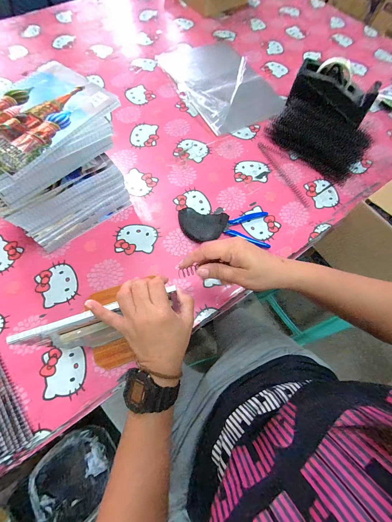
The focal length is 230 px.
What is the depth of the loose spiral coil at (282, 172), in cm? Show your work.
Edges: (258, 142), (306, 207)
Physical size ≈ 19.7 cm
Size in the image = √((306 - 258)² + (207 - 142)²) = 81 px
Depth = focal length · physical size / size in the image = 230 · 19.7 / 81 = 55.9 cm
